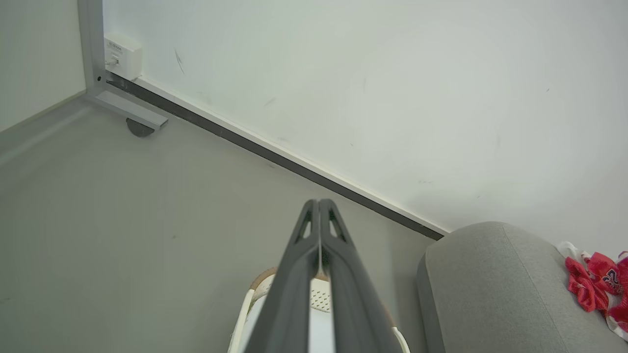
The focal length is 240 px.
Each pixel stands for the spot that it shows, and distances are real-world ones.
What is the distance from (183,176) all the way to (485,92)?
823 millimetres

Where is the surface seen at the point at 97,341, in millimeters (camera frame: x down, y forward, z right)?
(247, 358, -345)

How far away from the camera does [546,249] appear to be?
1.775 ft

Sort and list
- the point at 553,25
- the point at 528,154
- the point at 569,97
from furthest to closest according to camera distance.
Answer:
the point at 528,154
the point at 569,97
the point at 553,25

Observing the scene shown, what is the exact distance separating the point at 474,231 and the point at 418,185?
25.4 cm

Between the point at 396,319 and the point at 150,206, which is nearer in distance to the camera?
the point at 150,206

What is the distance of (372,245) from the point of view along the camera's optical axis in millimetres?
799

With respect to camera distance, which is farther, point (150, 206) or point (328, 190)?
point (328, 190)

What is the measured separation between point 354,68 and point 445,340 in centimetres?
69.4

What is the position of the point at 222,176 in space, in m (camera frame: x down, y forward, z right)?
(-0.031, 0.692, -0.267)

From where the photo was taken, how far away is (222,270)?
52.1 centimetres

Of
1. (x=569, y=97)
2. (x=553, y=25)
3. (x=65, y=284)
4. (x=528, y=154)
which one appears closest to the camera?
(x=65, y=284)

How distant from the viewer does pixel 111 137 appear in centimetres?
60.1

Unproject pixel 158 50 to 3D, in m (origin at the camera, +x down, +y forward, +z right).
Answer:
(-0.376, 0.637, -0.429)

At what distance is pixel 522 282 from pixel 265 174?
2.300 ft

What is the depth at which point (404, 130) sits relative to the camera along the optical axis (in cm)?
70.2

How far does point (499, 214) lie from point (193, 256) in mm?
1011

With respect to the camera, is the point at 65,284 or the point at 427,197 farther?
the point at 427,197

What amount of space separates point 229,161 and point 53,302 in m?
0.494

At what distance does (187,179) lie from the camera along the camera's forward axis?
2.063 feet

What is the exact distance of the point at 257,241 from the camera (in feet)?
1.993

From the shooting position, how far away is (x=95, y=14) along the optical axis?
46.1 cm

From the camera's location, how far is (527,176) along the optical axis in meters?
0.747
